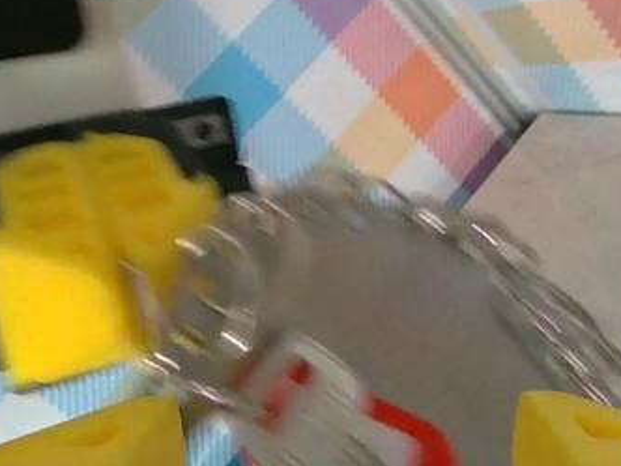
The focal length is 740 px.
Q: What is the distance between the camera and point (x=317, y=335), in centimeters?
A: approx. 14.9 cm
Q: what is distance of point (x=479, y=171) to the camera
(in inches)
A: approx. 39.0 in
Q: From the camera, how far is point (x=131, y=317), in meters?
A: approx. 0.136 m
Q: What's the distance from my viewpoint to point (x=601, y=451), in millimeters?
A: approx. 75 mm
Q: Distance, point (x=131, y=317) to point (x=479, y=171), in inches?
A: approx. 35.4 in
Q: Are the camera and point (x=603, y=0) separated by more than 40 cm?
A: yes
